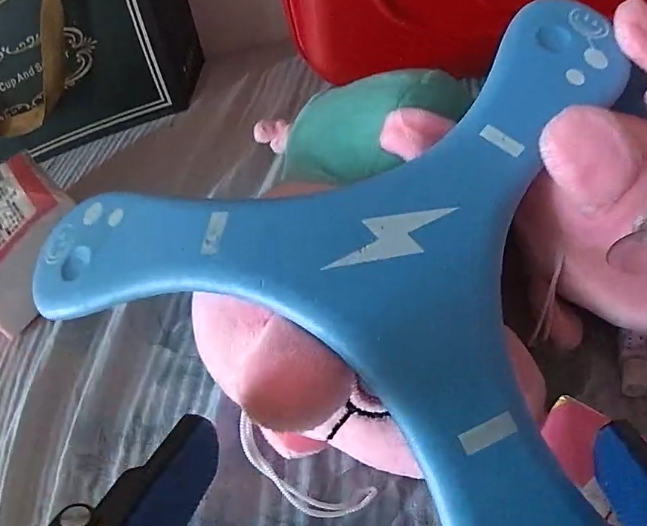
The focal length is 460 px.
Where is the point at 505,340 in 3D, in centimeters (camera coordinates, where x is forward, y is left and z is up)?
(11.3, -4.8, -2.1)

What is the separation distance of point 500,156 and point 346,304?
0.226ft

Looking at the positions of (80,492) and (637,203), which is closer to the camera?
(637,203)

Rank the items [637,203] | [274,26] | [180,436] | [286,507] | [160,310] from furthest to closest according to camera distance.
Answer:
1. [274,26]
2. [160,310]
3. [286,507]
4. [637,203]
5. [180,436]

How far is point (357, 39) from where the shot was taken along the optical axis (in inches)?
10.61

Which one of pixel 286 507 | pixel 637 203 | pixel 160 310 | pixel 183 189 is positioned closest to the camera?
pixel 637 203

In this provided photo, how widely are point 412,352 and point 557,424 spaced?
55mm

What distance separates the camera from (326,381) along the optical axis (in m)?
0.119

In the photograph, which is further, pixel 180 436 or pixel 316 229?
pixel 316 229

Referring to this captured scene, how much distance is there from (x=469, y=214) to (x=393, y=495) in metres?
0.104

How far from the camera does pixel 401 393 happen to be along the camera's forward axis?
0.108m

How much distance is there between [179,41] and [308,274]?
340mm

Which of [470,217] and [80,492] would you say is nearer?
[470,217]

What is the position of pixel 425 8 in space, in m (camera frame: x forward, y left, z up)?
(0.252, -0.058, 0.162)

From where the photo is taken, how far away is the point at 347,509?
151 millimetres

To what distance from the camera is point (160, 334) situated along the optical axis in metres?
0.219

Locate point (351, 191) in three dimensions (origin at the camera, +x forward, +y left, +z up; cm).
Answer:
(13.7, -0.8, 2.2)

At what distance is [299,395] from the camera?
11.7 cm

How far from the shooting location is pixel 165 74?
343 millimetres

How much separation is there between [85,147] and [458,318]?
14.97 inches

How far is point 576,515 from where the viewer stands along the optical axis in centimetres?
8.4

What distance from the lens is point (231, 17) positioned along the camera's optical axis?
1.339 feet
